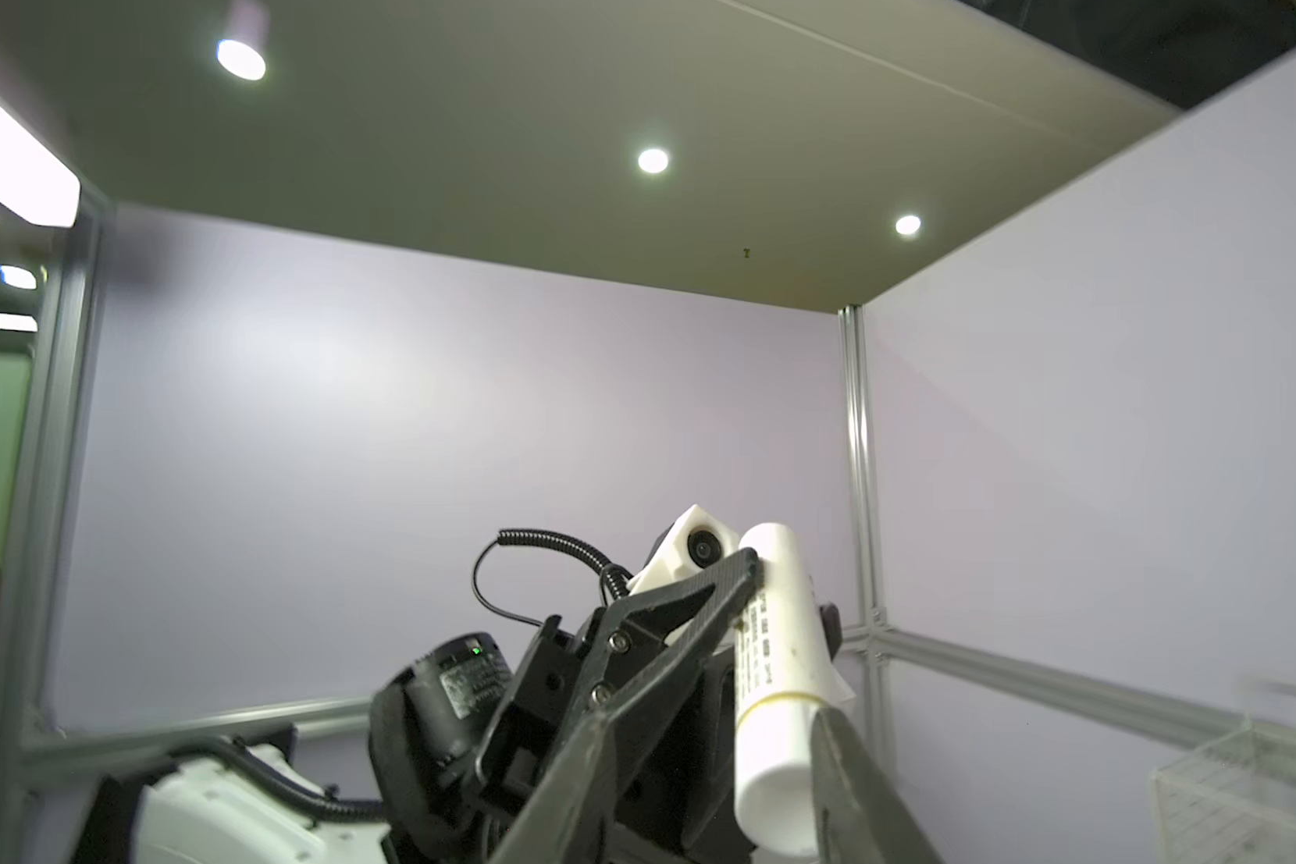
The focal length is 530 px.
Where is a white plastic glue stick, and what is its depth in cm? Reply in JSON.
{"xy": [789, 680], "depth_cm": 12.0}
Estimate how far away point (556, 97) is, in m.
1.89
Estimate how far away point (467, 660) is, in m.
0.25
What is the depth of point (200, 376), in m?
0.60
